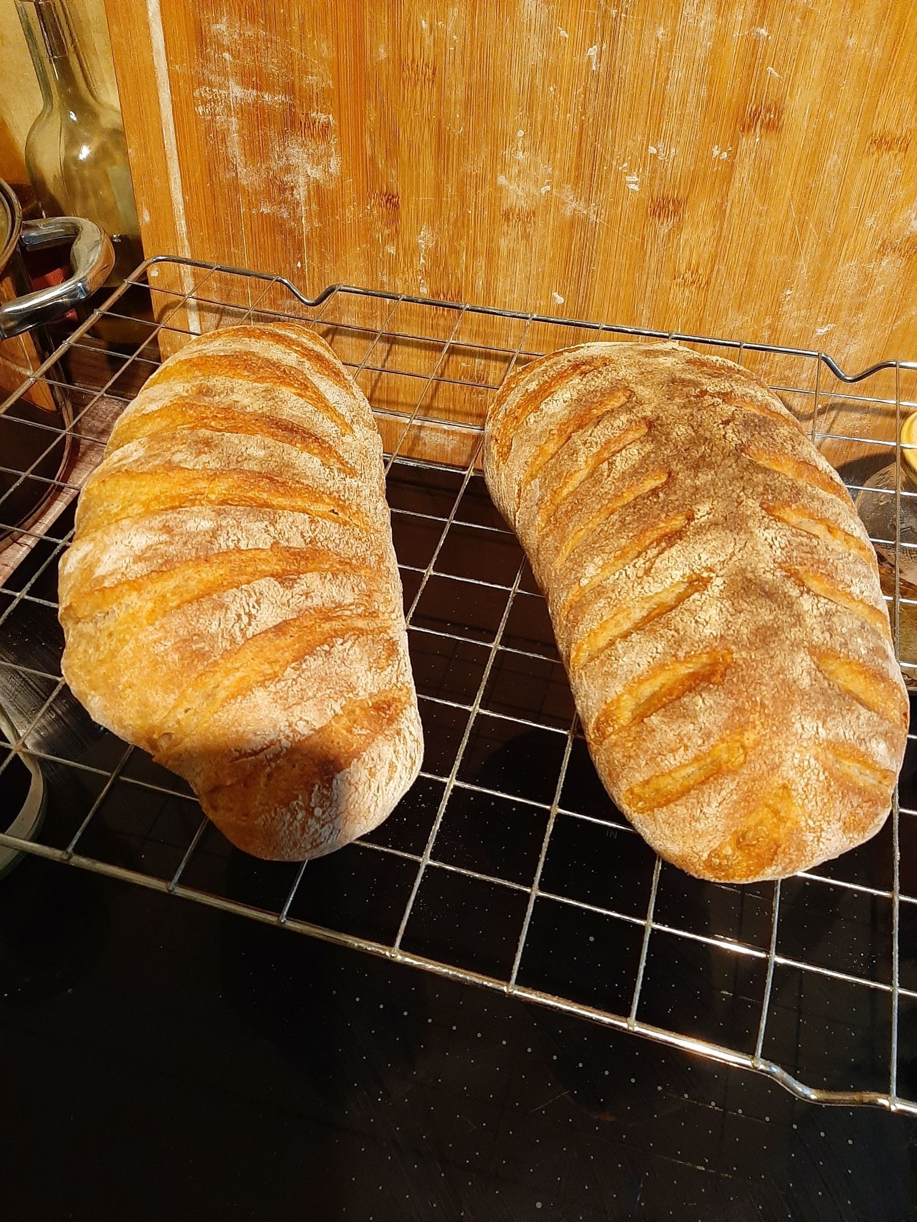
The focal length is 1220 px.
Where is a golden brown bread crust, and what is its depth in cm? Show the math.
Pixel: (704, 603)
Opposite edges: (587, 347), (821, 860)
Size in the image = sqrt((821 - 587)^2 + (860 - 347)^2) = 564 px
Physical size ≈ 24.2 cm
Depth = focal length * physical size / size in the image = 1220 * 24.2 / 564 = 52.3 cm
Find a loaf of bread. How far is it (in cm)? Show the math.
Pixel: (247, 594)
Opposite edges: (210, 333), (291, 858)
Size in the image = sqrt((291 - 210)^2 + (858 - 333)^2) = 531 px
Physical size ≈ 22.8 cm
Depth = focal length * physical size / size in the image = 1220 * 22.8 / 531 = 52.4 cm
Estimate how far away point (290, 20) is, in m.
0.628
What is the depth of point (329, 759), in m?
0.491
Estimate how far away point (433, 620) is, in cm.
69.8
